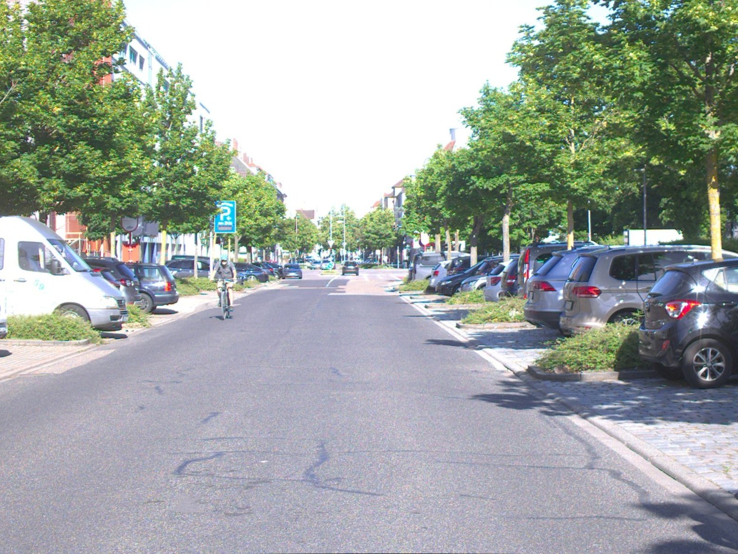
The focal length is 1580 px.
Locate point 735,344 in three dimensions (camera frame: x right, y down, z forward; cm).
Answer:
(420, 77, 1811)

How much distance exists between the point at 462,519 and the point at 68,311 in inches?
861

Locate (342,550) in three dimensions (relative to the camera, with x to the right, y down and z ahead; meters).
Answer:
(-0.14, 1.44, 8.37)

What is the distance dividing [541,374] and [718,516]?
454 inches

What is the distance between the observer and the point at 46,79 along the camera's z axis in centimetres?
3562

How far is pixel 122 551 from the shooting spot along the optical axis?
27.8ft

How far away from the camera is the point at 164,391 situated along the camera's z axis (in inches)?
721

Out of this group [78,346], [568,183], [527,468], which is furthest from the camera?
[568,183]

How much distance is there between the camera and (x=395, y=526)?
9181mm

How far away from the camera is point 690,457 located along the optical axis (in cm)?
1221

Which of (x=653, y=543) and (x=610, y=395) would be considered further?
(x=610, y=395)

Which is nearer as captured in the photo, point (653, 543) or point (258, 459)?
point (653, 543)

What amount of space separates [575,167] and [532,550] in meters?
25.6

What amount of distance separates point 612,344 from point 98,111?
19.3 m

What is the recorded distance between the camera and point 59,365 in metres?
23.9

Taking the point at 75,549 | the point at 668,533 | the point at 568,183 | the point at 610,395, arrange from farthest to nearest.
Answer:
1. the point at 568,183
2. the point at 610,395
3. the point at 668,533
4. the point at 75,549

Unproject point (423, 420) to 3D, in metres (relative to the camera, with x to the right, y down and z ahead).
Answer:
(0.51, 1.34, 14.83)

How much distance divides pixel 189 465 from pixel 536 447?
304cm

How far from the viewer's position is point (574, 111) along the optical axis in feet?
111

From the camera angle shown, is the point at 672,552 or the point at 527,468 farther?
the point at 527,468

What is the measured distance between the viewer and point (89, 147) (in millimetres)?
39660

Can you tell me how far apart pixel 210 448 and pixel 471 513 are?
369 centimetres

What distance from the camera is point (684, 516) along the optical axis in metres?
9.69
